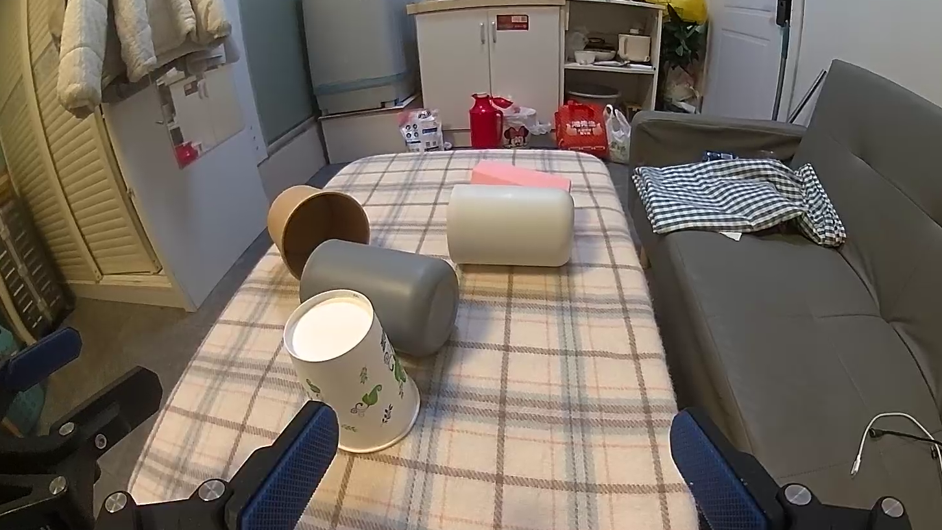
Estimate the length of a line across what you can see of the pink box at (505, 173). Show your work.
Physical size ≈ 9.5 cm
Edges: (472, 171), (569, 179)
Size in the image = √((569 − 472)² + (179 − 171)²) = 97 px
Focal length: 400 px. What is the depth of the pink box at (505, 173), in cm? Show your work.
Depth = focal length × physical size ÷ size in the image = 400 × 9.5 ÷ 97 = 39.2 cm
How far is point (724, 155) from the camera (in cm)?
94.1
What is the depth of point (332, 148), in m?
1.93
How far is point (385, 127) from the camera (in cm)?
184.7
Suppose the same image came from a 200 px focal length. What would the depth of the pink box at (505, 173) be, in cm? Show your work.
Depth = focal length × physical size ÷ size in the image = 200 × 9.5 ÷ 97 = 19.6 cm
